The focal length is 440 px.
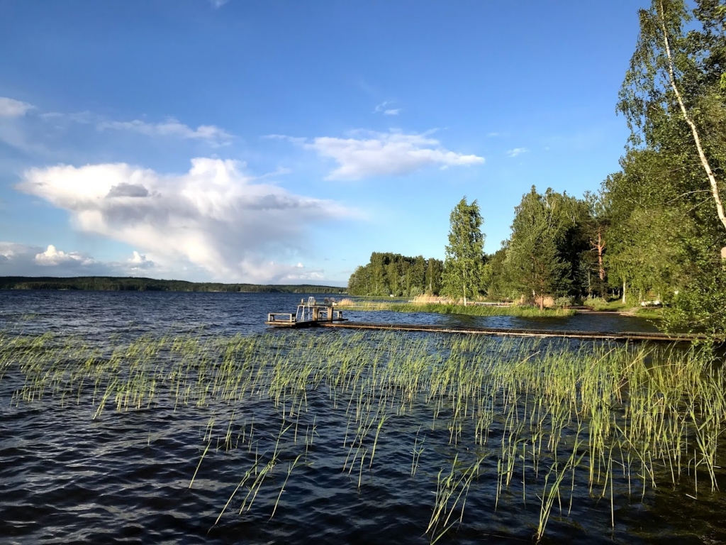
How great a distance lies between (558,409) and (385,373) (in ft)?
21.7

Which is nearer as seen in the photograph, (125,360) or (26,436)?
(26,436)

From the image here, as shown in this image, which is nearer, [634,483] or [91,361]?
[634,483]

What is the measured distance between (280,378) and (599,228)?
64749 mm

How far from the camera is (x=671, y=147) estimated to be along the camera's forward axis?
58.5ft

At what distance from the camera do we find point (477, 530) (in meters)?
6.55

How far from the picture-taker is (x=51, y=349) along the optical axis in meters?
22.2

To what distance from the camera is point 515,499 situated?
7.49m

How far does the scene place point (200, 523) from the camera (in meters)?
6.70

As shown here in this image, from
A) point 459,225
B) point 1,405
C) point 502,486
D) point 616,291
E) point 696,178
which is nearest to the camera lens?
point 502,486

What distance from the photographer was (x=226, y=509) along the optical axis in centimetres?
707

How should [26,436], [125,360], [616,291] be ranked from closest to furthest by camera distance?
[26,436], [125,360], [616,291]

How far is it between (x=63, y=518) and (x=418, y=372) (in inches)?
437

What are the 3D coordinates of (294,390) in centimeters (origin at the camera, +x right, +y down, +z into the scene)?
(-233, 401, 1492)

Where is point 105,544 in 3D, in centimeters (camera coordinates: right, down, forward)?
(-360, 380, 613)

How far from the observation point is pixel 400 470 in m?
8.63

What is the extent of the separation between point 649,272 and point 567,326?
13.9 m

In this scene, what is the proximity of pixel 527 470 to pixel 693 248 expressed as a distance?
1332cm

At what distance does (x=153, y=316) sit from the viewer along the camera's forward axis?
53.4 meters

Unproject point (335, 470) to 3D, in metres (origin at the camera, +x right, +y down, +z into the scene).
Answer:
(-0.54, 3.91, 8.70)

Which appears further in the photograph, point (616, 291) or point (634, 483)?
point (616, 291)

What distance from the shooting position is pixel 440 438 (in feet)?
34.3

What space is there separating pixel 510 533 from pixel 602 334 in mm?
27800
